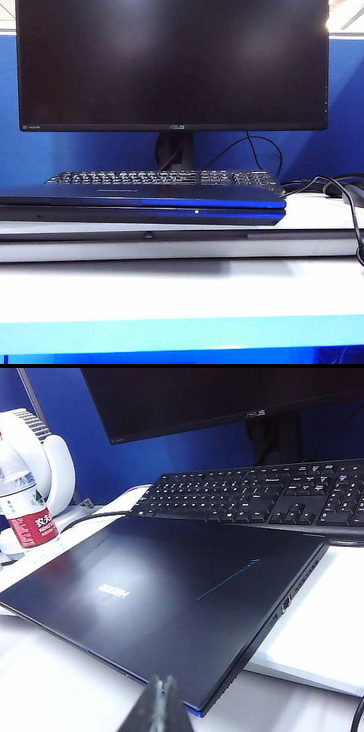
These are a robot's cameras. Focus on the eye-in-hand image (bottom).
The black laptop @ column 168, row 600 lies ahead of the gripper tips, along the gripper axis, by 214 mm.
